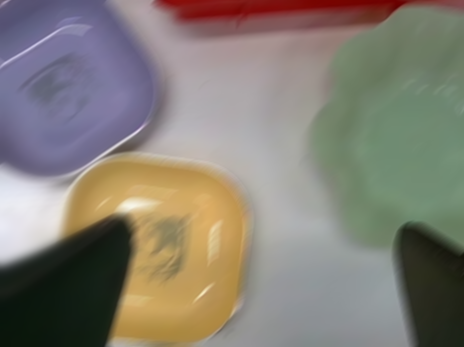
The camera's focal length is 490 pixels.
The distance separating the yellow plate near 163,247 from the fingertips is 28.1 centimetres.
